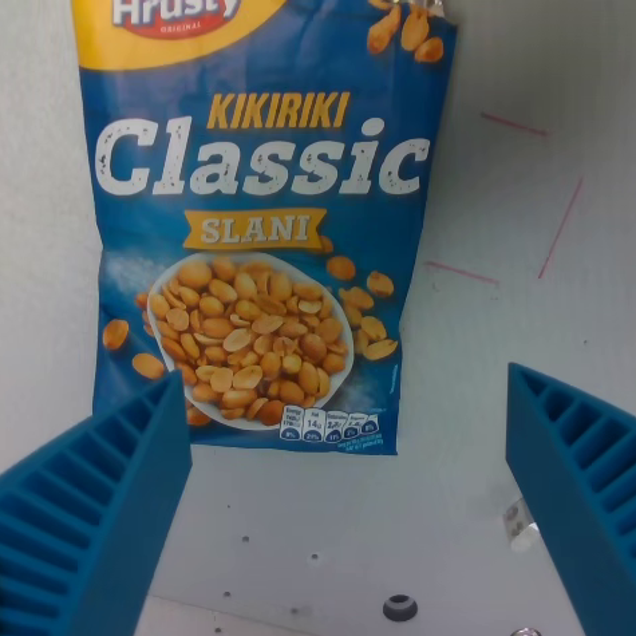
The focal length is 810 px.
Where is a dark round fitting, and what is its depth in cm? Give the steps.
Pixel: (402, 608)
Edges: (383, 608), (417, 608)
Size in pixels = 417 - 383 = 34 px
Actual size ≈ 1.9 cm
Distance = focal length * actual size / size in pixels = 810 * 1.9 / 34 = 45.3 cm
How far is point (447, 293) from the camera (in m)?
0.37
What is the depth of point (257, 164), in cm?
31.3
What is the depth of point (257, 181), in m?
0.32
